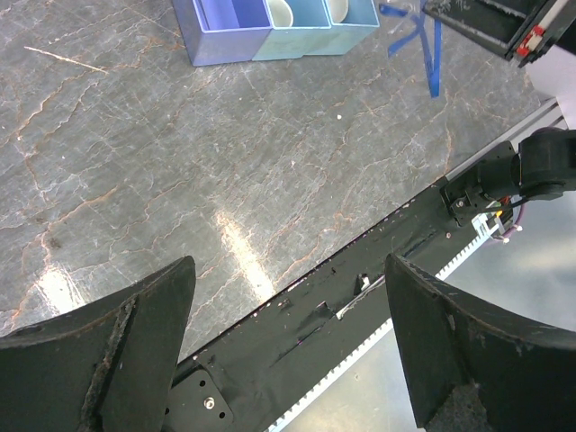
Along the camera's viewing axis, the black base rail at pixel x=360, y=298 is 451 millimetres out.
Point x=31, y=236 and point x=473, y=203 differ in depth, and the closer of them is point x=31, y=236.
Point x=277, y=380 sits 392 millimetres from the camera.
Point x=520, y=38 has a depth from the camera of 253 millimetres.
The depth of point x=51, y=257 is 315 millimetres.
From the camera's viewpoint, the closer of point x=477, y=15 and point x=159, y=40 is point x=477, y=15.
